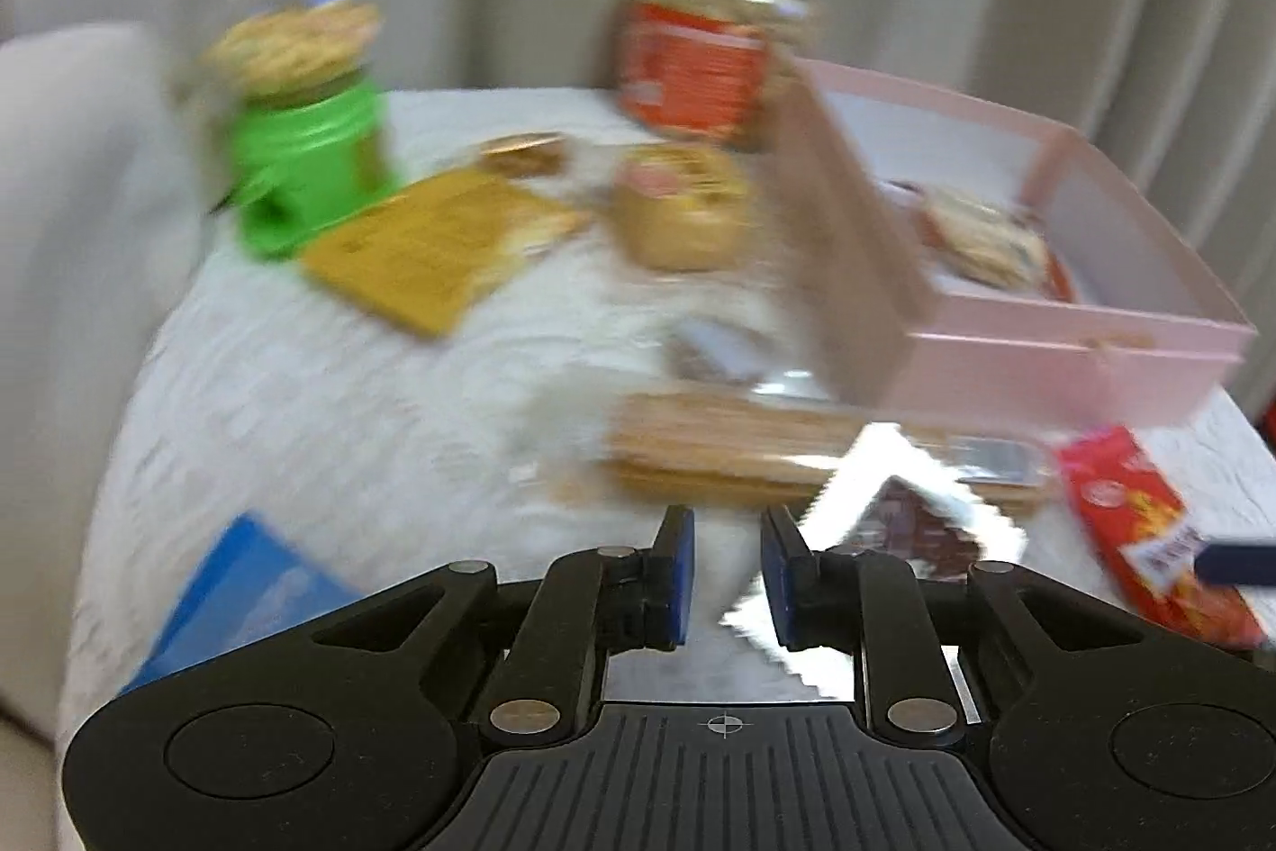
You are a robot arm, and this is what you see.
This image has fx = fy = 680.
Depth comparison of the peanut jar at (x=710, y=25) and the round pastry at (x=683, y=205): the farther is the peanut jar.
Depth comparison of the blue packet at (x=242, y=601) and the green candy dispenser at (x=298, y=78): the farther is the green candy dispenser.
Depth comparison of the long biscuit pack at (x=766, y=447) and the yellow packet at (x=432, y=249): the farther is the yellow packet.
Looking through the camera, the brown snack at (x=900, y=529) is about 18.3 cm away.
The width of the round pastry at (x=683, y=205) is 6.4 cm.
